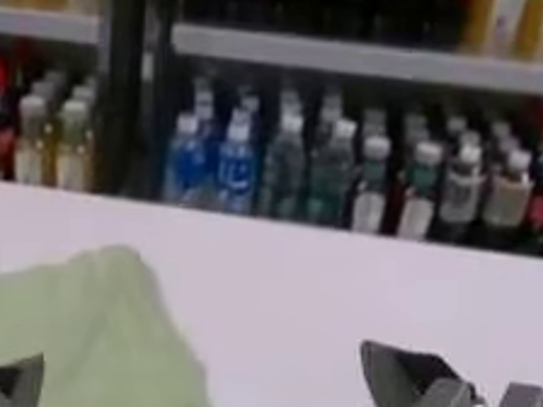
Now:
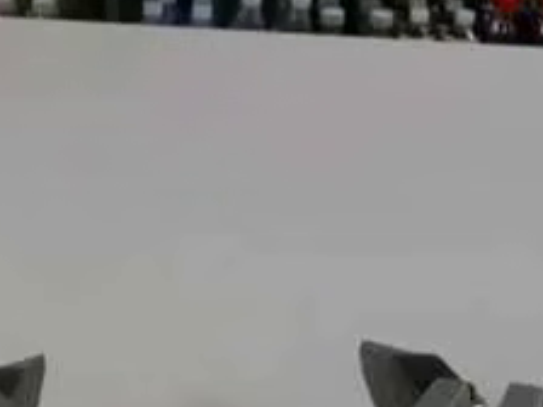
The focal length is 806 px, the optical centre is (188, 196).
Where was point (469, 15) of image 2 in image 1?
[524, 158]
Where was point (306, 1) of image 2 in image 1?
[350, 129]
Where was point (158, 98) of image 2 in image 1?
[154, 318]
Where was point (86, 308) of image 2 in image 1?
out of view
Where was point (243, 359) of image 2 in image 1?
out of view
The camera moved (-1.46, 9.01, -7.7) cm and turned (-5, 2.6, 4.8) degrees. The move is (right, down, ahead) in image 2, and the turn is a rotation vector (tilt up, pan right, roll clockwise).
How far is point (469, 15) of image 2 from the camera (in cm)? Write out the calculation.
In image 1: (524, 158)
Lens distortion: small
Corrected for the turn = (524, 158) rotated by (5, -2.6, -4.8) degrees = (478, 62)
Parallax in y = 62 − 15 = 47 px
Pixels from centre = 62 − 196 = -134 px
Depth = (focal length × move down − pixels from centre × move ahead) / parallax = (806 × 9.01 − (-134) × (-7.7)) / 47 = (7262.06 − 1031.8) / 47 = 6230.26 / 47 = 132.6 cm
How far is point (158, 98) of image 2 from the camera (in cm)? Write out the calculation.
In image 1: (154, 318)
Lens distortion: small
Corrected for the turn = (154, 318) rotated by (5, -2.6, -4.8) degrees = (125, 251)
Parallax in y = 251 − 98 = 153 px
Pixels from centre = 251 − 196 = 55 px
Depth = (focal length × move down − pixels from centre × move ahead) / parallax = (806 × 9.01 − 55 × (-7.7)) / 153 = (7262.06 − (-423.5)) / 153 = 7685.56 / 153 = 50.2 cm
